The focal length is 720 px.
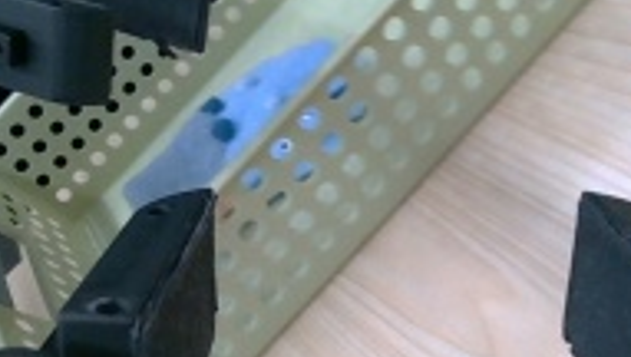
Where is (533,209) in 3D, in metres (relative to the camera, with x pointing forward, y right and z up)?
(0.271, 0.083, -0.012)

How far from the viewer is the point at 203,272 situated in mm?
90

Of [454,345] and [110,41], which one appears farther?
[454,345]

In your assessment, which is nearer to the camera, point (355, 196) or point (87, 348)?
point (87, 348)

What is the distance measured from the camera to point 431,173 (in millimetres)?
309

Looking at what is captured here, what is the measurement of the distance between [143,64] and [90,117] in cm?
4.4

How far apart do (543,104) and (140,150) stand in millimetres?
252

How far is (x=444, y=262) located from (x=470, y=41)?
88 mm

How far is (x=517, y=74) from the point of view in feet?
1.014

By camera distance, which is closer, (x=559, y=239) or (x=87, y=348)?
(x=87, y=348)

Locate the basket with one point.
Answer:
(417,24)

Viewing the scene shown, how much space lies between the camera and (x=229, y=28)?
1.465ft

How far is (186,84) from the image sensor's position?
0.448 m

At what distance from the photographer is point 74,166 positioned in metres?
0.432

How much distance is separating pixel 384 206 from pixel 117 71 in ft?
0.675

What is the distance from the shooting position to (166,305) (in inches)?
2.94

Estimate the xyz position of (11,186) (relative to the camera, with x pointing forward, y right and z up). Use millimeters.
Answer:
(412, -174, -5)

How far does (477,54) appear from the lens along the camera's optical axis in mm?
290
